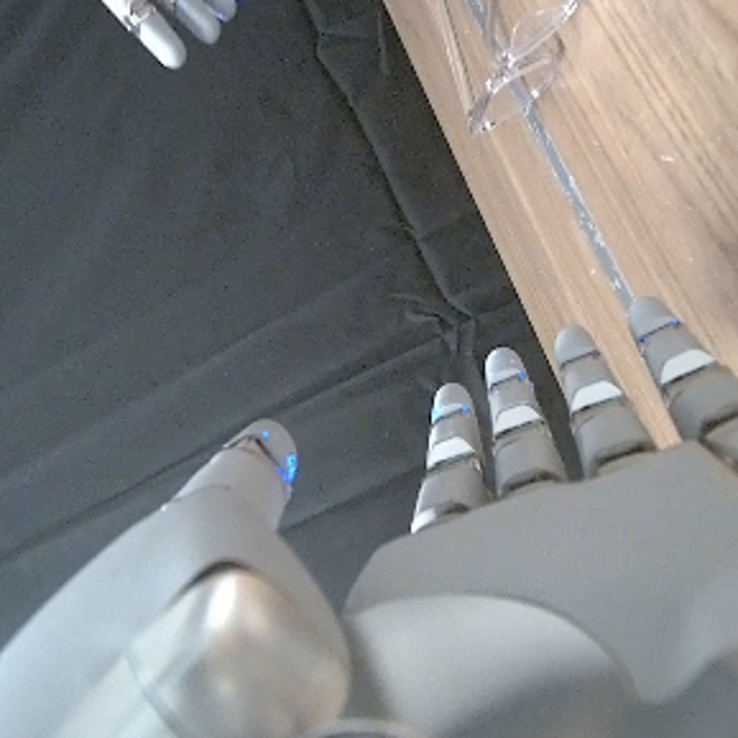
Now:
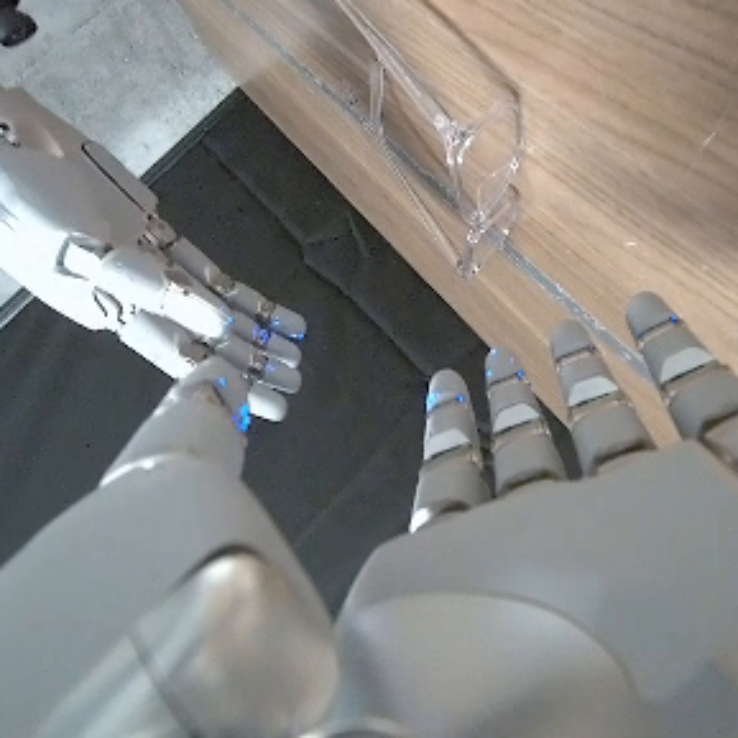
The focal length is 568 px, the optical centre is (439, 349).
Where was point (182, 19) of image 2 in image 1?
out of view
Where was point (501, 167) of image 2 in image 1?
[553, 6]
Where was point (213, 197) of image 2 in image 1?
out of view
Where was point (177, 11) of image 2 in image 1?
out of view
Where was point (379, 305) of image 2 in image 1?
[383, 132]
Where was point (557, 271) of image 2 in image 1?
[577, 162]
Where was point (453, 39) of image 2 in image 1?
out of view
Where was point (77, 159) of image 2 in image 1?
out of view
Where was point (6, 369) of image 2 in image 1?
out of view
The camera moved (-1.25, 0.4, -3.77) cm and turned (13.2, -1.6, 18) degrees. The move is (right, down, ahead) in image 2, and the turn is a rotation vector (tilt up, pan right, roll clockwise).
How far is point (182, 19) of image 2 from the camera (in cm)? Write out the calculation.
Same point in image 1: out of view, so can't triangulate
Depth ≈ 90.0 cm
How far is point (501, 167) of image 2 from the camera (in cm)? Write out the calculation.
Same point in image 1: (553, 6)
Lens distortion: small, but non-square pixels can throw off triangulation
Depth ≈ 32.4 cm
